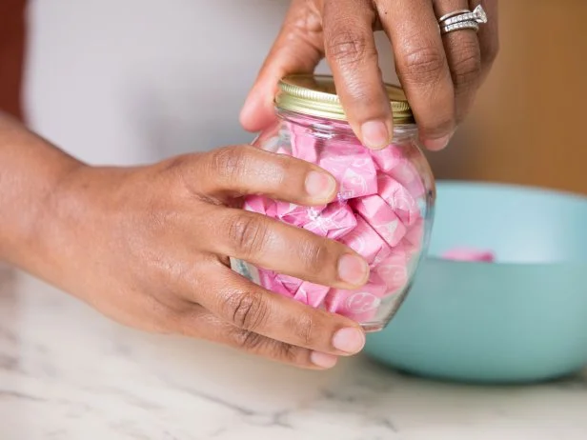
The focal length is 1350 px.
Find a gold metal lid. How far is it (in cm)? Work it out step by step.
Pixel: (328, 99)
Edge pixels: (278, 91), (411, 109)
Apparent size = √((411 - 278)² + (109 - 91)²) = 134 px
Actual size ≈ 5.8 cm
Depth = focal length × actual size / apparent size = 1350 × 5.8 / 134 = 58.4 cm
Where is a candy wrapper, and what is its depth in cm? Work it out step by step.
Pixel: (356, 299)
Edge pixels: (326, 309), (385, 290)
Apparent size = √((385 - 326)² + (309 - 290)²) = 62 px
Actual size ≈ 2.7 cm
Depth = focal length × actual size / apparent size = 1350 × 2.7 / 62 = 58.8 cm
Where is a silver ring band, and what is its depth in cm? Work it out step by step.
Pixel: (462, 19)
Edge pixels: (438, 24), (486, 14)
Apparent size = √((486 - 438)² + (24 - 14)²) = 49 px
Actual size ≈ 2.2 cm
Depth = focal length × actual size / apparent size = 1350 × 2.2 / 49 = 60.6 cm
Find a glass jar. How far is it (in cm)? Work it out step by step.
Pixel: (359, 203)
Edge pixels: (319, 75), (382, 327)
Apparent size = √((382 - 319)² + (327 - 75)²) = 260 px
Actual size ≈ 11.2 cm
Depth = focal length × actual size / apparent size = 1350 × 11.2 / 260 = 58.2 cm
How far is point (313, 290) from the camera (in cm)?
58.9
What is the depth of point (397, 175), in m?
0.58
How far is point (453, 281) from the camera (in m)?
0.65
